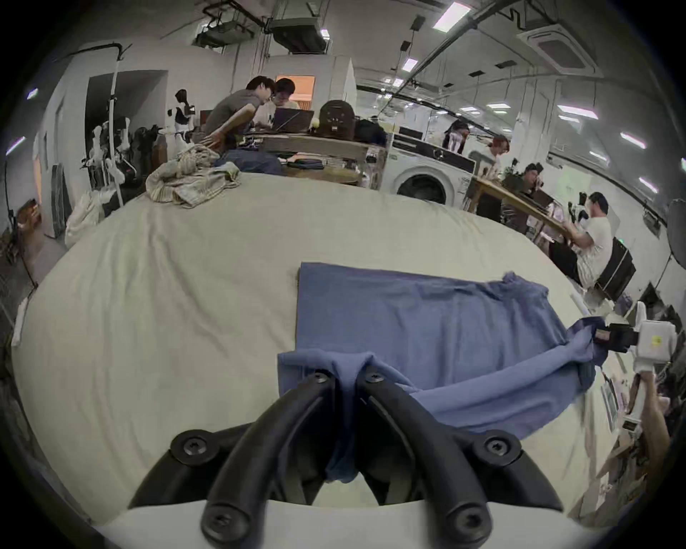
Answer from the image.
The distance between the camera and the surface at <195, 161> comes out to 52.7 cm.
The surface at <365, 219> and the surface at <369, 316> are 34.6 cm apart.
The estimated distance from the surface at <195, 161> to the surface at <240, 108> is 78.4 cm.
The camera is separated from the surface at <487, 293> by 35.1 cm.
A straight line from the surface at <452, 359> to the surface at <487, 293> would be 21.1 cm long.
Subtracting the depth of the surface at <423, 354> from that of the surface at <365, 219> gives 31.3 cm.
From the viewpoint of this photo, the surface at <240, 108> is 91.0 cm away.
